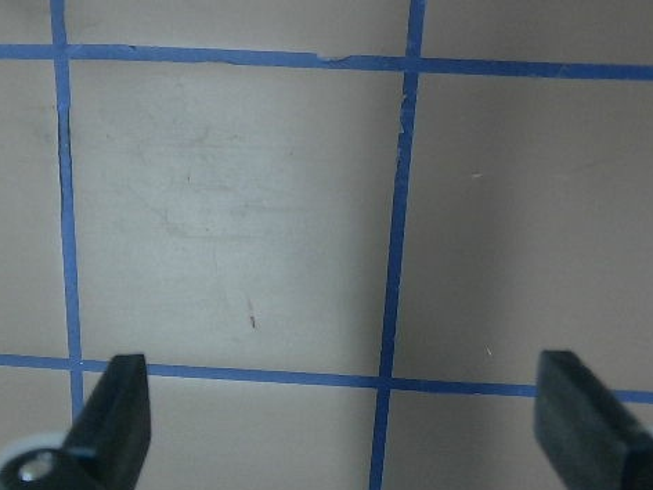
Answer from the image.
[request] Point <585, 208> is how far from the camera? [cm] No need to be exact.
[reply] 46 centimetres
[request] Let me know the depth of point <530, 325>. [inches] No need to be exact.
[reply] 19 inches
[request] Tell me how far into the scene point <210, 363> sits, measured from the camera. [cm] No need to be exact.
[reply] 50 centimetres
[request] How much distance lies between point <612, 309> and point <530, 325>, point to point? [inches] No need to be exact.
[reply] 2 inches
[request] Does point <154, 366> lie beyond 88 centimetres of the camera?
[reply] no
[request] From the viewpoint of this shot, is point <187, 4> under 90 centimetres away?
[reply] yes
